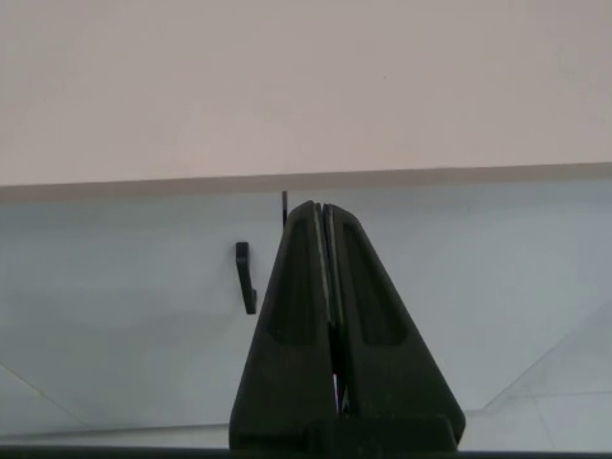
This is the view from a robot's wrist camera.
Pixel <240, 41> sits 16.7 in from the camera.
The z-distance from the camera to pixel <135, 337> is 19.9 in.
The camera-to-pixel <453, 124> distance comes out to 13.4 in.
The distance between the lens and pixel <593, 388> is 35.2 in.
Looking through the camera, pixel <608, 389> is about 35.2 in away.
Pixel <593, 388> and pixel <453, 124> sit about 33.6 in from each other.
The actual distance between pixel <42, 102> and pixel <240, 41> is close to 7.7 in.
